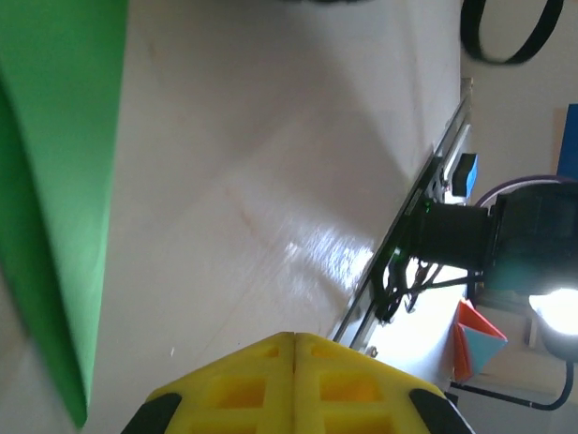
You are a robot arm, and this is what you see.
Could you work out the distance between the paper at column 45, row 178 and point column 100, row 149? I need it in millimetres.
About 17 millimeters
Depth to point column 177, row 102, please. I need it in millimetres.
About 124 millimeters
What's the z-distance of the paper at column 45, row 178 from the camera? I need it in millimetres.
About 94 millimeters
